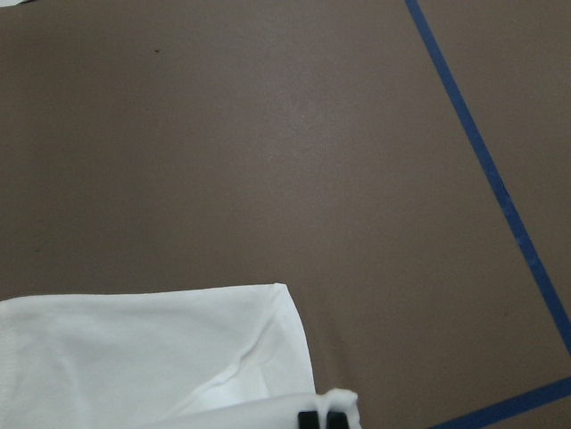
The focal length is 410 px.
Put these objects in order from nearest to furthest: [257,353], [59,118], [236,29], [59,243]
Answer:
[257,353]
[59,243]
[59,118]
[236,29]

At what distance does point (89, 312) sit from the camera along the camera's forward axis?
27.1 centimetres

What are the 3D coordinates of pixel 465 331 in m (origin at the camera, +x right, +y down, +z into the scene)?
(0.117, 0.077, 0.271)

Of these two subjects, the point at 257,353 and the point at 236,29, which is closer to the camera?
the point at 257,353

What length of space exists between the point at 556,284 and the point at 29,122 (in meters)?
0.40

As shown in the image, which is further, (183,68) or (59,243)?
(183,68)

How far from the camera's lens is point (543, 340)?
26.9 cm

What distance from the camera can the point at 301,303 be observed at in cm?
27.5

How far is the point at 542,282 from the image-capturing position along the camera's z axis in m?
0.28

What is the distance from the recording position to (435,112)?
319 millimetres

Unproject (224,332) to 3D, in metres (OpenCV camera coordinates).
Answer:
(-0.040, 0.078, 0.267)

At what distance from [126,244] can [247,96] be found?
0.14 metres

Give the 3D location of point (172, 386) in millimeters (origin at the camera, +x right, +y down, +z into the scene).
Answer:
(-71, 108, 258)

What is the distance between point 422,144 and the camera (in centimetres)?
31.1

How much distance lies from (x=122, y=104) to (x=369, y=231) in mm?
211

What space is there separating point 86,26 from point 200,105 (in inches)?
4.82

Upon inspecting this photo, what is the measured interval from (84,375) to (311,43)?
0.29 m

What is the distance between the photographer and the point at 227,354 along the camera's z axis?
10.38 inches

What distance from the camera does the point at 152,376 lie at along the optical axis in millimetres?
260

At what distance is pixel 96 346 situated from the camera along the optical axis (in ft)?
0.87

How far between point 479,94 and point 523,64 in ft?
0.16

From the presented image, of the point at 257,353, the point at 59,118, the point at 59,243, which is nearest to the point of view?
the point at 257,353

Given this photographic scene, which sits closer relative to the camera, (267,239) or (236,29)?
(267,239)
